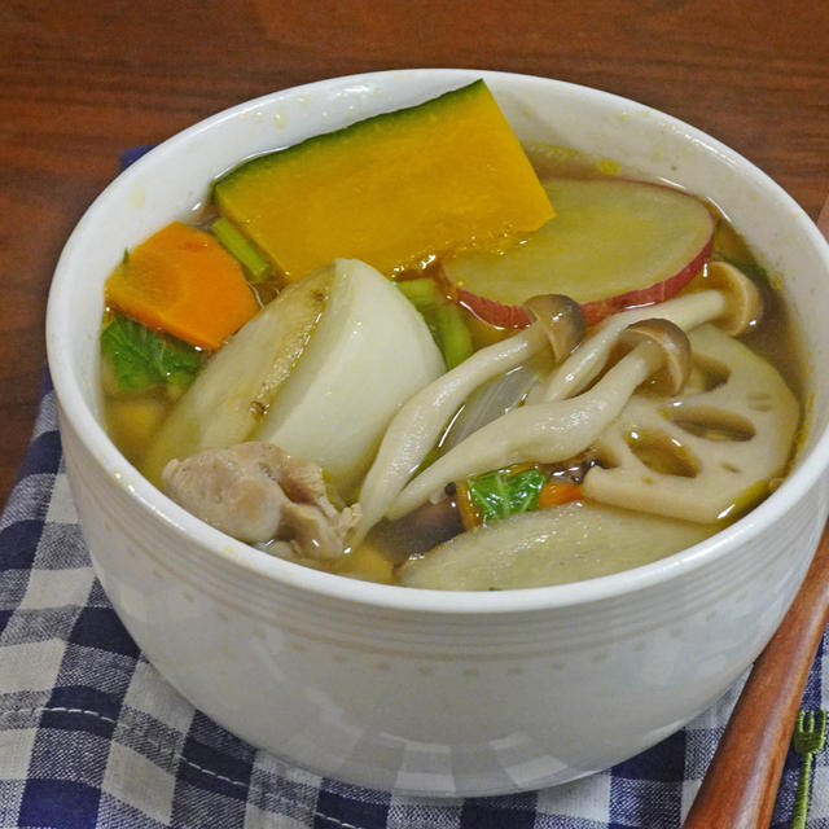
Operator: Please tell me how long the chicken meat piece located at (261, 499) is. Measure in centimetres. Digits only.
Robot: 3.2
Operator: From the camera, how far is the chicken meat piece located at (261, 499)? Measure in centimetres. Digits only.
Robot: 30.5
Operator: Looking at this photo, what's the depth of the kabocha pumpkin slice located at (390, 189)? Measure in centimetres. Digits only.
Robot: 37.3
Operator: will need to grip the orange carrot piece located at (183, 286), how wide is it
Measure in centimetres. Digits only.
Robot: 2.8
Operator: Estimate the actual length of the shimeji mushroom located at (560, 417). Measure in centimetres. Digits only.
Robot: 6.0
